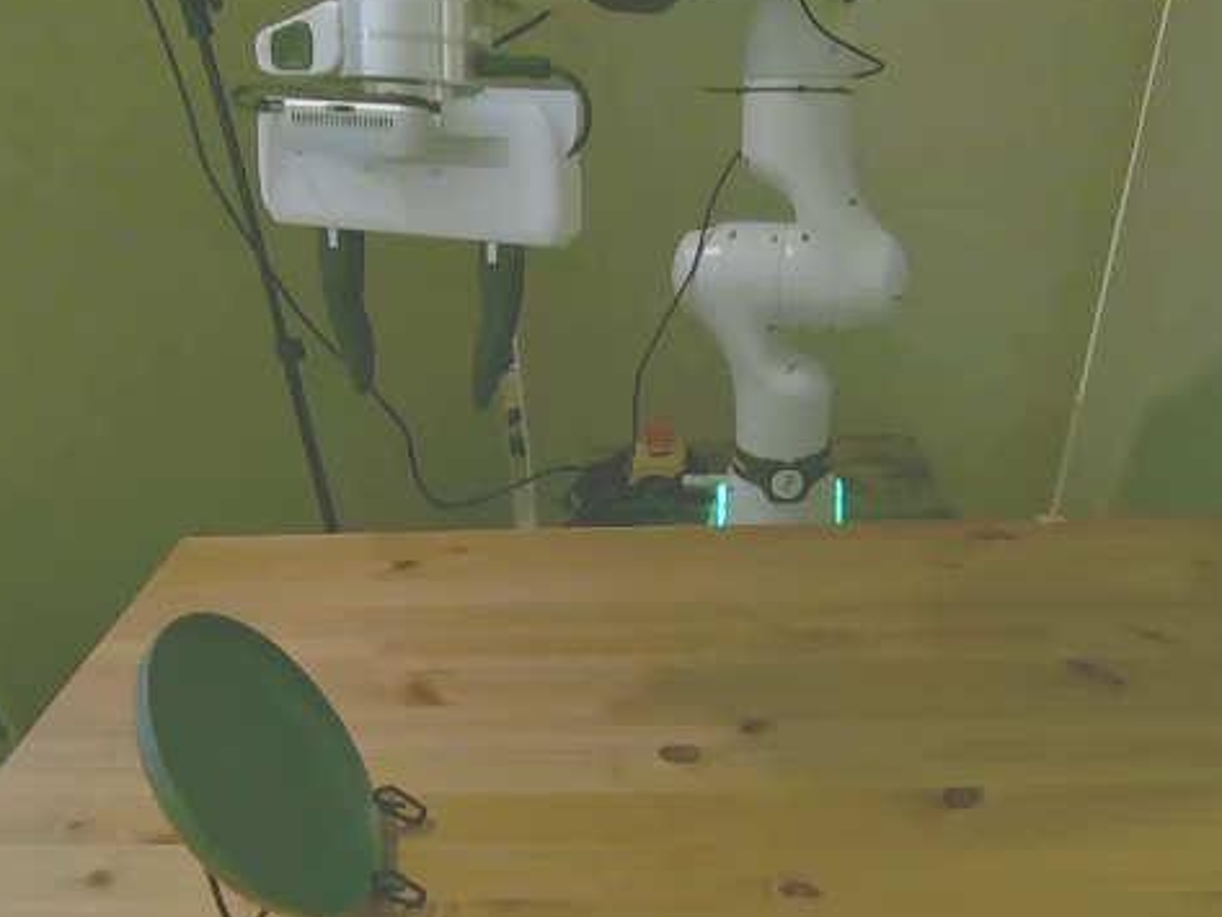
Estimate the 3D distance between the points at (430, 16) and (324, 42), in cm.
6.3
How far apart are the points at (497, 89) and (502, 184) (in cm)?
5.0
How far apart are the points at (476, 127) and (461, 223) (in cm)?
5.0
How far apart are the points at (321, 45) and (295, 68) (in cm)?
2.5
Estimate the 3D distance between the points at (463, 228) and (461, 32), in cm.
9.7
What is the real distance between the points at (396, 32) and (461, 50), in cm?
3.5
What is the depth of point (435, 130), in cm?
55.6
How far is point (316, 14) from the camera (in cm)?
53.4
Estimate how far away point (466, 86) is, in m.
0.56
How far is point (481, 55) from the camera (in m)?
0.54
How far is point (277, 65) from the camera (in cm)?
55.7
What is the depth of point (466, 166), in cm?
55.4
